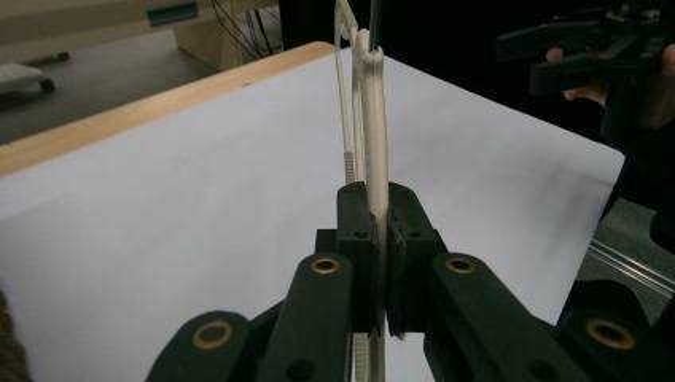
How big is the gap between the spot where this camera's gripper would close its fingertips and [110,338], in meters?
0.249

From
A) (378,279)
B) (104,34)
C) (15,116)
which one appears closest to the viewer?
(378,279)

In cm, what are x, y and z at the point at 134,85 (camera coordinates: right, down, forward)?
(-97.0, -50.6, 163.6)

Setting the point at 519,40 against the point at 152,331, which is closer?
the point at 152,331

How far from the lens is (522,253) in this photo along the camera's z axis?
1.125 ft

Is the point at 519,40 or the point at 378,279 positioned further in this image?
the point at 519,40

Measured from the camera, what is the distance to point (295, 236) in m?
0.337

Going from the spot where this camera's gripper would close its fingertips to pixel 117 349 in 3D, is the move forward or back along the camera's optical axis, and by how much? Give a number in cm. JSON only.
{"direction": "forward", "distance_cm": 13.6}

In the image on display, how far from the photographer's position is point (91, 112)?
1.448 m

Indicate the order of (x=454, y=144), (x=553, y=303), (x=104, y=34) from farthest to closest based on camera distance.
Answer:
(x=104, y=34) → (x=454, y=144) → (x=553, y=303)

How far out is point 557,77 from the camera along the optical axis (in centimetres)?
24.9

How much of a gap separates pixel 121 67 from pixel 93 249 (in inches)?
71.90

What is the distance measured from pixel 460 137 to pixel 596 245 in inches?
39.63

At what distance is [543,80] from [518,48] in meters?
0.107

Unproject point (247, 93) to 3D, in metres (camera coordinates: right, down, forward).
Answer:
(-0.137, -0.149, 0.525)

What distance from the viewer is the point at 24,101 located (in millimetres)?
1470

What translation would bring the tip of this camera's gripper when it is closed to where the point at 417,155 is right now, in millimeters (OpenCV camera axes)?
(94, -54, 333)

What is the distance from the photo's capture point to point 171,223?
33.6 cm

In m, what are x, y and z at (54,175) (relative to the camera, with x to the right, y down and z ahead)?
(-0.304, -0.017, 0.368)

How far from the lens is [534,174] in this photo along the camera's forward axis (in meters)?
0.437

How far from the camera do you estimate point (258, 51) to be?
1825 millimetres

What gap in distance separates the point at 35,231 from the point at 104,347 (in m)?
0.148

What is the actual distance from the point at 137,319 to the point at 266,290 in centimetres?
10.0

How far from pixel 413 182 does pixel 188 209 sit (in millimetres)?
249

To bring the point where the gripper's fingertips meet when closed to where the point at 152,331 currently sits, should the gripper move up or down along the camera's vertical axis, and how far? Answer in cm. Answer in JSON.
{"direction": "down", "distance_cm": 9.9}

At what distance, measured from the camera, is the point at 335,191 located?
0.387 m
